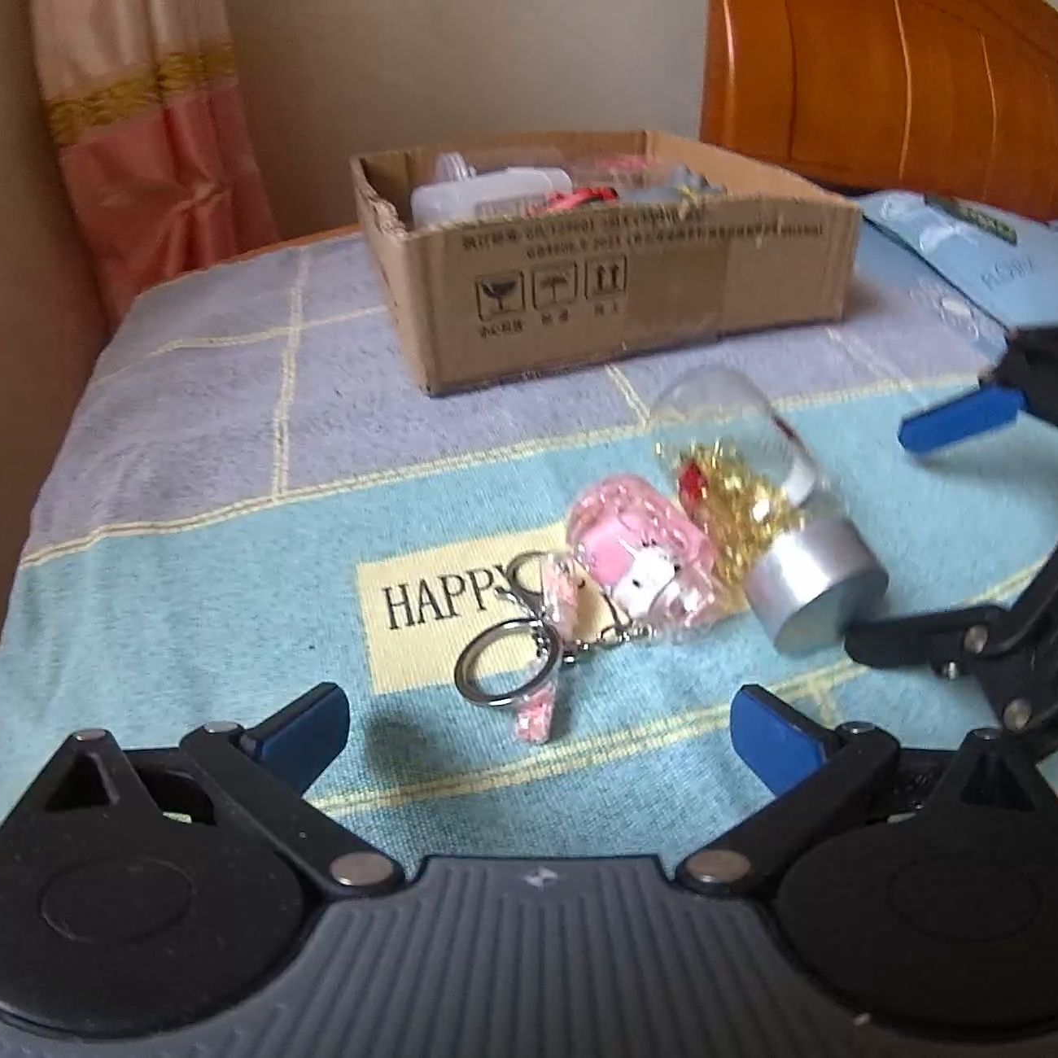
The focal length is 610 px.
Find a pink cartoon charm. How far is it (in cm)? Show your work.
Pixel: (630, 538)
Edges: (586, 490), (710, 622)
Size in pixels = sqrt((710 - 586)^2 + (622 - 490)^2) = 181 px
Real size ≈ 5.4 cm
Depth = focal length * real size / size in pixels = 610 * 5.4 / 181 = 18.2 cm
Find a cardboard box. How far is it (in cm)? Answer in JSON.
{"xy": [490, 299], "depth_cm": 23.3}
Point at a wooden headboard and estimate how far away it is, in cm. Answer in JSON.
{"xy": [824, 79], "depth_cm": 65.7}
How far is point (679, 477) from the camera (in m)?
0.192
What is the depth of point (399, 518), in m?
0.212
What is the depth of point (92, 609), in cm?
17.9
